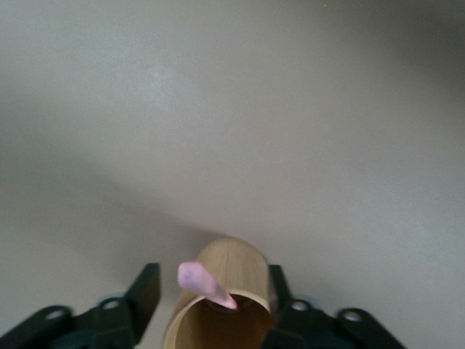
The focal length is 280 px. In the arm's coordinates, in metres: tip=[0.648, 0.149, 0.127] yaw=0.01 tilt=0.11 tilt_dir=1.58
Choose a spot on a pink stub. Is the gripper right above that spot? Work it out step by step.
Pink stub: at (194, 279)
Going straight down, the gripper lands at: (215, 278)
Offset right in the image: about -0.003 m
Offset up in the image: about 0.025 m
Image right, in the arm's axes = (cos(yaw), sin(yaw)) = (cos(0.01), sin(0.01)) = (1.000, 0.010)
Image up, in the arm's axes = (-sin(yaw), cos(yaw)) = (-0.010, 1.000)
Move = offset right * image right + offset up * image up = -0.003 * (1.000, 0.010) + 0.025 * (-0.010, 1.000) = (-0.003, 0.025) m
New position = tip + move = (0.648, 0.149) + (-0.003, 0.025) = (0.645, 0.174) m
Distance to move = sqrt((-0.003)^2 + 0.025^2) = 0.025 m
Lined up (within 0.02 m)? 0.025 >= 0.02, so no
